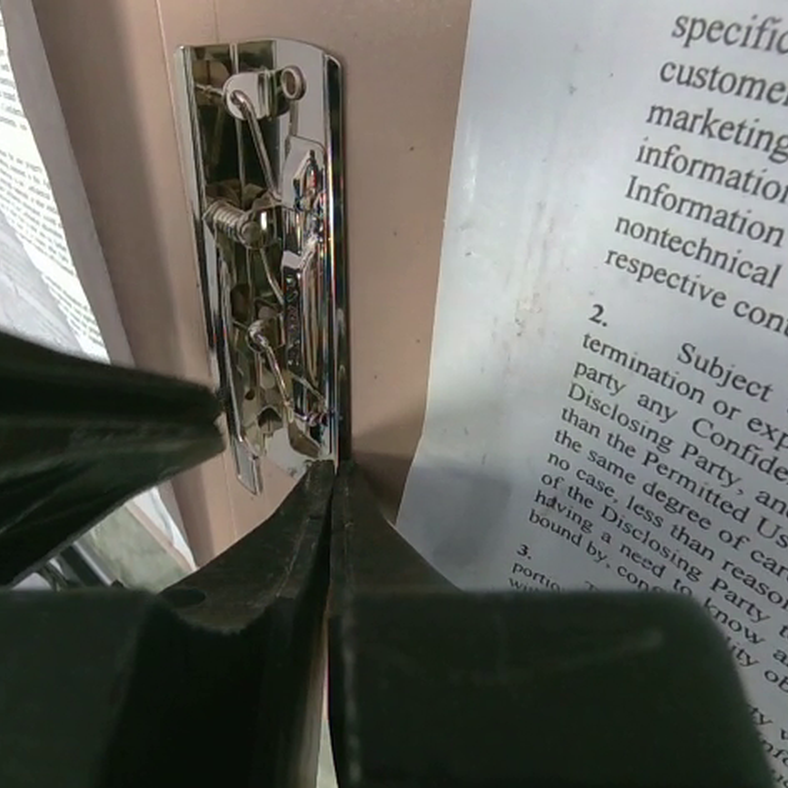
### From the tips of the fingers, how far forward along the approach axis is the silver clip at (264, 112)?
Roughly 1.4 in.

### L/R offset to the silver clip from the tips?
0.5 in to the left, more or less.

